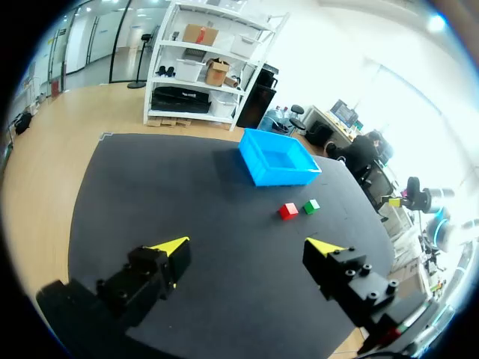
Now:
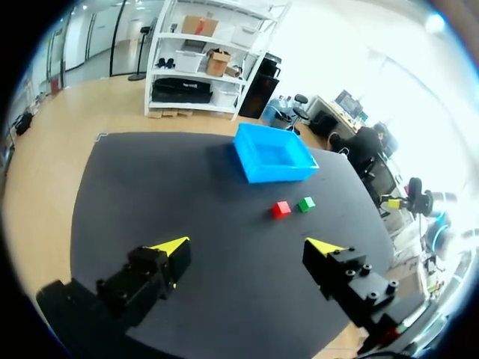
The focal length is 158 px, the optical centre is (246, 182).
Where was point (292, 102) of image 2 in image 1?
[288, 112]
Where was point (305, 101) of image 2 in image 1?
[301, 111]
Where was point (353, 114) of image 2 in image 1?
[348, 123]
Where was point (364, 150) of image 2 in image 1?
[360, 158]
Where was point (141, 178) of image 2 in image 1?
[147, 178]
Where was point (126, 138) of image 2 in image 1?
[131, 139]
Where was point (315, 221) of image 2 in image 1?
[320, 222]
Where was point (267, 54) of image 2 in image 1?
[265, 64]
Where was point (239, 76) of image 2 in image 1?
[238, 86]
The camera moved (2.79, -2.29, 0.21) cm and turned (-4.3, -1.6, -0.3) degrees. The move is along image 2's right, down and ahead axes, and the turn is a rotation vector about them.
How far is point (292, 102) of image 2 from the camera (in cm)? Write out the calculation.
Same point in image 1: (288, 112)
Lens distortion: too large to triangulate
Depth by eye ~ 224.8 cm
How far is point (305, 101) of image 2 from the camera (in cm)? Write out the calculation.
Same point in image 1: (301, 111)
Lens distortion: too large to triangulate
Depth by eye ~ 218.8 cm
